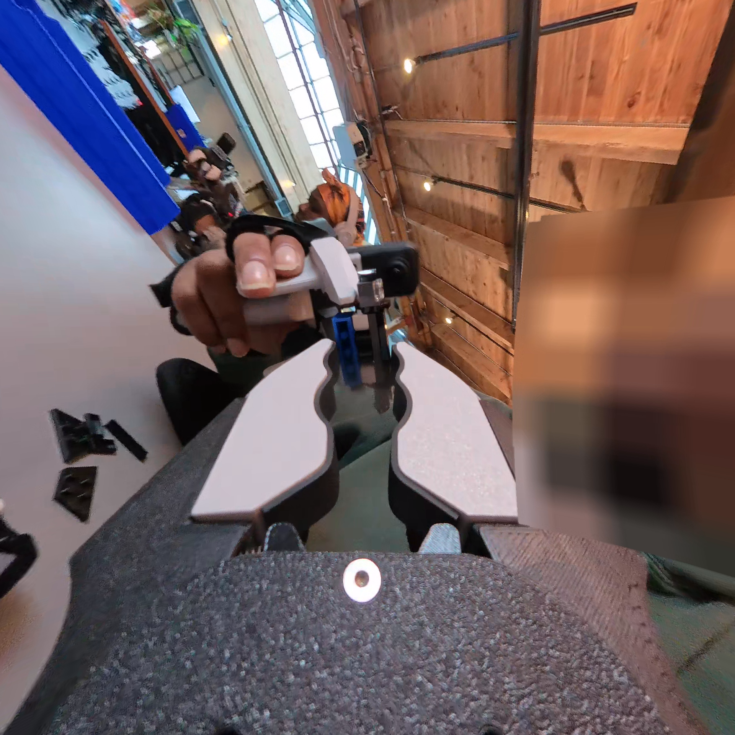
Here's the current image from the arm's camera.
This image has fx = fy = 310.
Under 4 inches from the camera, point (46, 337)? no
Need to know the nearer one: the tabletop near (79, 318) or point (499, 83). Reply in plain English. The tabletop near (79, 318), by the look of it.
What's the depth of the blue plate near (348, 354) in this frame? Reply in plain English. Looks like 5.4 inches.
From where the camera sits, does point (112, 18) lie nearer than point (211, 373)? no
